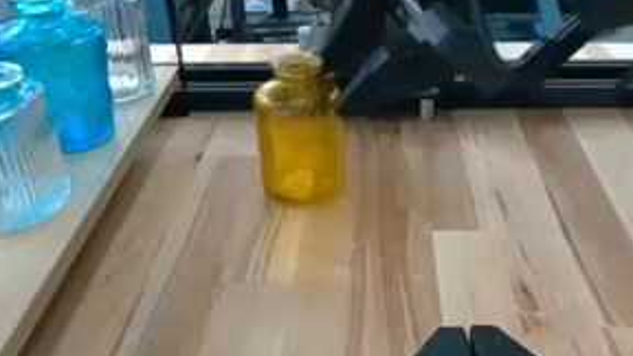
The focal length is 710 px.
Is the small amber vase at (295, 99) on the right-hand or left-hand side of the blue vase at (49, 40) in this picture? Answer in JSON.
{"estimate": "right"}
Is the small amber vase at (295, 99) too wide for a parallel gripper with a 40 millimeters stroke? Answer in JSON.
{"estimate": true}
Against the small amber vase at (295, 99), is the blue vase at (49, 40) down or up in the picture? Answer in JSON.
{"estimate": "up"}
